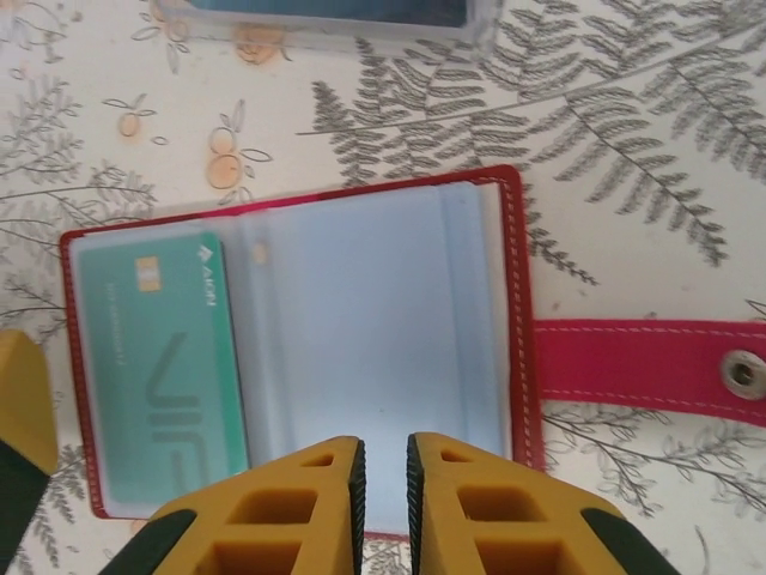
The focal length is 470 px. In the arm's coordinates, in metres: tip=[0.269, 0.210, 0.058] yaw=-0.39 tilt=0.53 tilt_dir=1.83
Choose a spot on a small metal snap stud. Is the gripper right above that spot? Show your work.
Small metal snap stud: pixel (743, 370)
Spot straight below the gripper: (437, 399)
Error right in the picture ≈ 0.074 m
Error up in the picture ≈ 0.013 m
Picture right, in the arm's axes = (cos(yaw), sin(yaw)) = (cos(-0.39), sin(-0.39)) = (0.925, -0.380)
Picture up, in the arm's axes = (-sin(yaw), cos(yaw)) = (0.380, 0.925)
Move = error right × picture right + error up × picture up = 0.074 × (0.925, -0.380) + 0.013 × (0.380, 0.925) = (0.073, -0.016) m
Target = tip + move = (0.269, 0.210) + (0.073, -0.016) = (0.342, 0.194) m
Length of the move = √(0.073² + (-0.016)²) = 0.075 m
Lined up (within 0.02 m)? 0.075 ≥ 0.02, so no
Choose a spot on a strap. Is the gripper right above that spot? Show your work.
Strap: pixel (655, 364)
Spot straight below the gripper: (437, 399)
Error right in the picture ≈ 0.055 m
Error up in the picture ≈ 0.013 m
Picture right, in the arm's axes = (cos(yaw), sin(yaw)) = (cos(-0.39), sin(-0.39)) = (0.925, -0.380)
Picture up, in the arm's axes = (-sin(yaw), cos(yaw)) = (0.380, 0.925)
Move = error right × picture right + error up × picture up = 0.055 × (0.925, -0.380) + 0.013 × (0.380, 0.925) = (0.056, -0.009) m
Target = tip + move = (0.269, 0.210) + (0.056, -0.009) = (0.325, 0.201) m
Length of the move = √(0.056² + (-0.009)²) = 0.057 m
Lined up (within 0.02 m)? 0.057 ≥ 0.02, so no
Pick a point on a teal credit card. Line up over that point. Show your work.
Teal credit card: pixel (152, 298)
Spot straight below the gripper: (437, 399)
Error right in the picture ≈ -0.089 m
Error up in the picture ≈ 0.028 m
Picture right, in the arm's axes = (cos(yaw), sin(yaw)) = (cos(-0.39), sin(-0.39)) = (0.925, -0.380)
Picture up, in the arm's axes = (-sin(yaw), cos(yaw)) = (0.380, 0.925)
Move = error right × picture right + error up × picture up = -0.089 × (0.925, -0.380) + 0.028 × (0.380, 0.925) = (-0.072, 0.060) m
Target = tip + move = (0.269, 0.210) + (-0.072, 0.060) = (0.197, 0.270) m
Length of the move = √((-0.072)² + 0.060²) = 0.094 m
Lined up before moving (within 0.02 m)? 0.094 ≥ 0.02, so no
